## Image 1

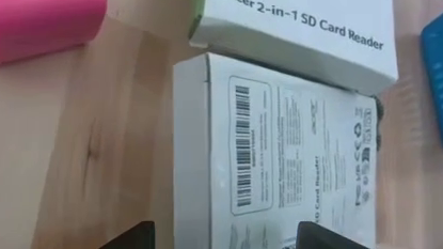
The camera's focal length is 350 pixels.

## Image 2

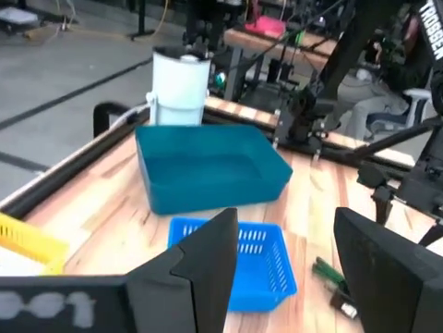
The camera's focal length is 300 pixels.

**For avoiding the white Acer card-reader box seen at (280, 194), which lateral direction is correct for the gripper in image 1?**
left

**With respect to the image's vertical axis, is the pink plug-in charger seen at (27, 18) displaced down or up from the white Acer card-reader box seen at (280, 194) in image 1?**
up

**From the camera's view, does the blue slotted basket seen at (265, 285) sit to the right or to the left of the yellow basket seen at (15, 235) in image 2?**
right

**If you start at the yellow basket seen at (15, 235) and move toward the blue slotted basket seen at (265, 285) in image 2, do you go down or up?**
down

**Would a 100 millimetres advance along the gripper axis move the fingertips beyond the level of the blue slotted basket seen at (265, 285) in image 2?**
no

